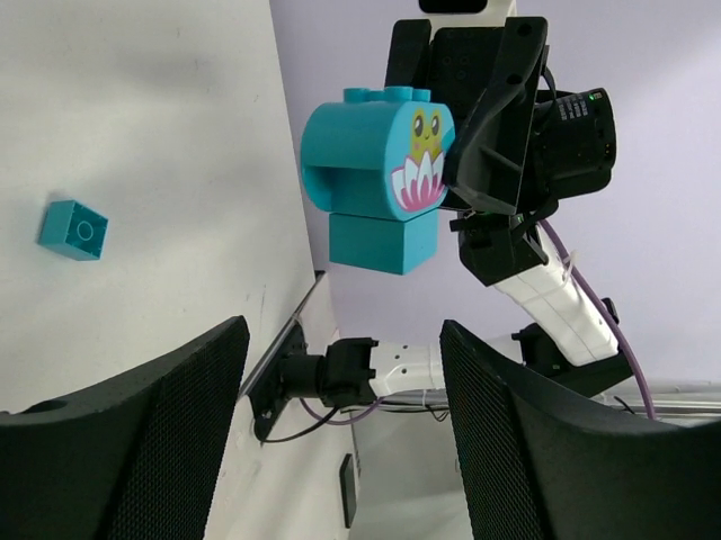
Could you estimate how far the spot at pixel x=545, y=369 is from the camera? around 50.9 cm
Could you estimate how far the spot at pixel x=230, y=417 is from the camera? around 13.7 cm
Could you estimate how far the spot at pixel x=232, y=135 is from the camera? around 55.7 cm
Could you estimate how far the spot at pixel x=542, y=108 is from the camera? around 29.4 cm
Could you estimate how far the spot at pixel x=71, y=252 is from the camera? around 30.0 cm
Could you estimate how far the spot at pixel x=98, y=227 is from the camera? around 31.2 cm
